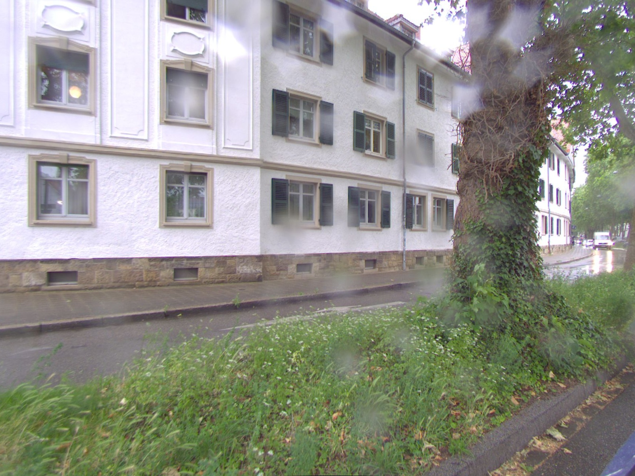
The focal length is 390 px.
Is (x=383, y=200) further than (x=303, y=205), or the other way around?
(x=383, y=200)

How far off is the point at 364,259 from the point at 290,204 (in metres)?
3.74

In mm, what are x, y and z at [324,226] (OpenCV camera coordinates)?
(258, -404, 14668)

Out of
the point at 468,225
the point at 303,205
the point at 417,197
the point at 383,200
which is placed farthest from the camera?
the point at 417,197

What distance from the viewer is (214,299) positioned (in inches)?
376

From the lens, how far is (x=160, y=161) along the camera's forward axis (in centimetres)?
1178

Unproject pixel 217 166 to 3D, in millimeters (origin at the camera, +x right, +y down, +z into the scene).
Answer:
(-3096, -2156, 12385)

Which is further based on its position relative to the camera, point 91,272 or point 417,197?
point 417,197

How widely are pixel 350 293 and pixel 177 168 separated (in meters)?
6.27

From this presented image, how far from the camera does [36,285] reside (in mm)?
10626

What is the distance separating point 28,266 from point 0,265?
59cm

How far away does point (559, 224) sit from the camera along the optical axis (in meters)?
37.5

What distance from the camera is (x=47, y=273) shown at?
35.4 ft

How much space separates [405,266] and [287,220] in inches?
256

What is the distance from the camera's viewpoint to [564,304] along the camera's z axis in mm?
6511

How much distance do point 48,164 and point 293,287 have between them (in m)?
7.35

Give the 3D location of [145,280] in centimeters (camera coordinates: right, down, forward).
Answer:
(-496, 117, 1158)

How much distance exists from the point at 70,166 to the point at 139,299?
4.51m

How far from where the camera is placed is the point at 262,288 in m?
11.2

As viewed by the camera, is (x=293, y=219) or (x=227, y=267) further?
(x=293, y=219)

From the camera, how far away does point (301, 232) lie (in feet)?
46.2

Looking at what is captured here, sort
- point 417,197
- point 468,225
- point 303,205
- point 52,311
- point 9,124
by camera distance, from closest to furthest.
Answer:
point 468,225
point 52,311
point 9,124
point 303,205
point 417,197

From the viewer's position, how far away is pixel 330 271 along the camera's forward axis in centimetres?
1469
